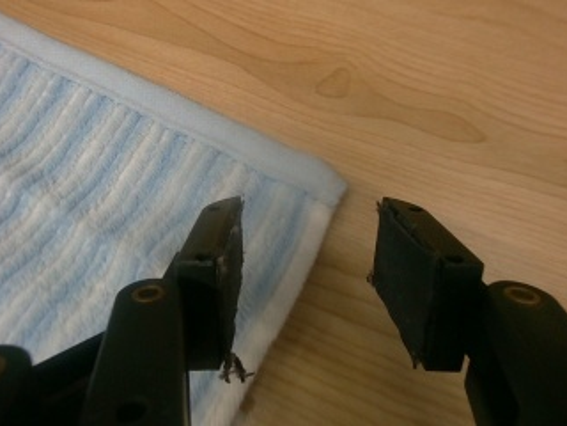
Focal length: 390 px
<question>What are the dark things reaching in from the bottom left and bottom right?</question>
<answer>They are the black fingers of a gripper.</answer>
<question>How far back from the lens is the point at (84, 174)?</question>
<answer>144mm</answer>
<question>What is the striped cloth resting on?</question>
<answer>The striped cloth is on a wood-grain surface.</answer>
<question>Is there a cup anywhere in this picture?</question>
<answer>No, there isn't.</answer>
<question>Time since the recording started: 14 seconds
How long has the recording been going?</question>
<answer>It has been going for 14 seconds.</answer>
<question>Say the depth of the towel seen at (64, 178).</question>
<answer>144mm</answer>
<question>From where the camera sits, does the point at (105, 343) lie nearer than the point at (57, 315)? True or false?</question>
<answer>true</answer>
